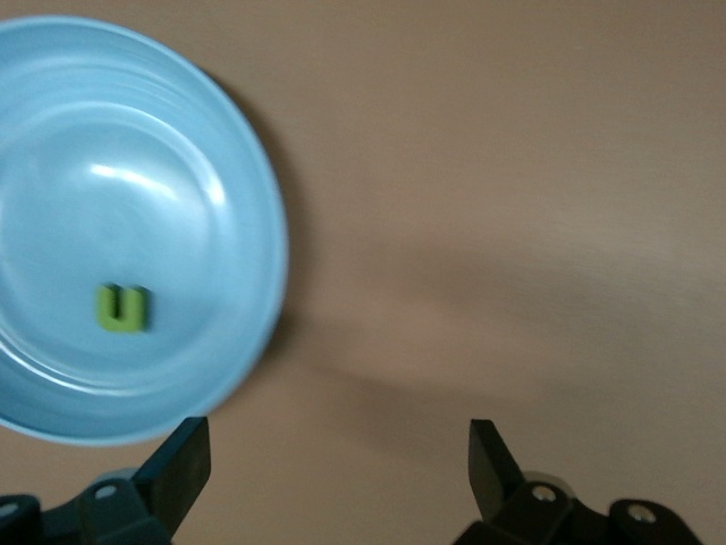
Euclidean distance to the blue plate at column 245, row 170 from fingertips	5.0 in
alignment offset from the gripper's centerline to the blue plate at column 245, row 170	left by 1.8 in and up by 4.2 in
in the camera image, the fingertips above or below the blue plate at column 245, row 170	below
